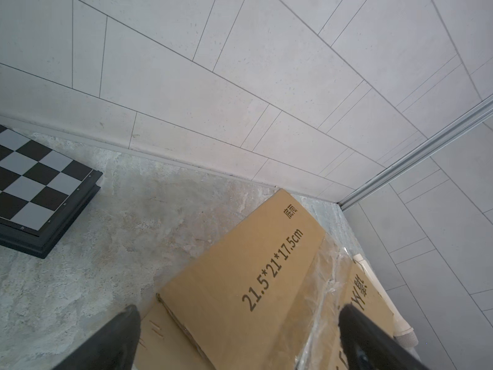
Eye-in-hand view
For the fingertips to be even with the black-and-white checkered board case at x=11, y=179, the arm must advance 180 millimetres.
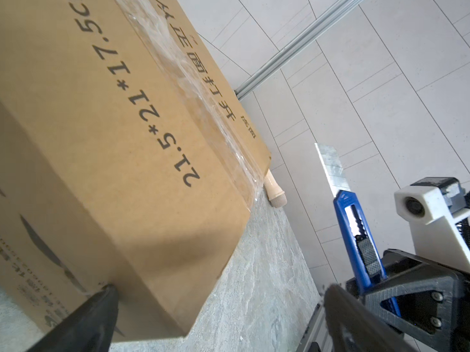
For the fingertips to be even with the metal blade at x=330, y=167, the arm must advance 131 millimetres.
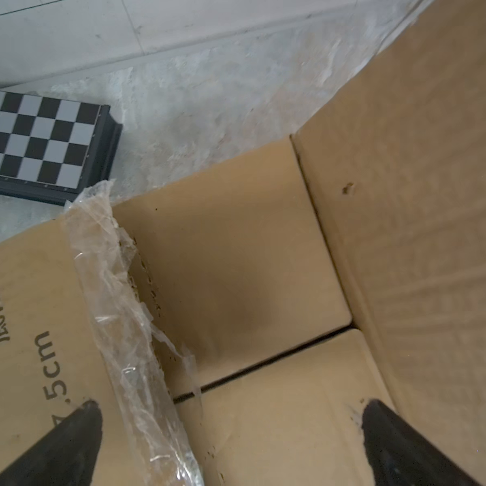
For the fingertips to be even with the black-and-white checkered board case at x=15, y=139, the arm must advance 323 millimetres.
